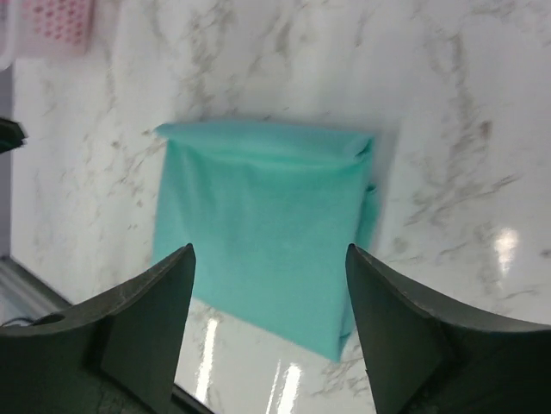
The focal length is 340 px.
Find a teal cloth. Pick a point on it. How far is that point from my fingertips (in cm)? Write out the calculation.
Where the fingertips would meet: at (269, 255), depth ≈ 14.9 cm
Teal cloth: at (270, 200), depth ≈ 31.1 cm
Ahead = object depth - fingertip depth = 31.1 - 14.9 = 16.2 cm
Right of the fingertips ≈ -0.1 cm
Down from the fingertips ≈ -2.7 cm
Straight-line distance = √(ahead² + right² + down²) = √(16.2² + (-0.1)² + (-2.7)²) = 16.4 cm
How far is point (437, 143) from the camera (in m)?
0.256
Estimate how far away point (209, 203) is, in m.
0.345
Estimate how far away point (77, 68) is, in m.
0.475
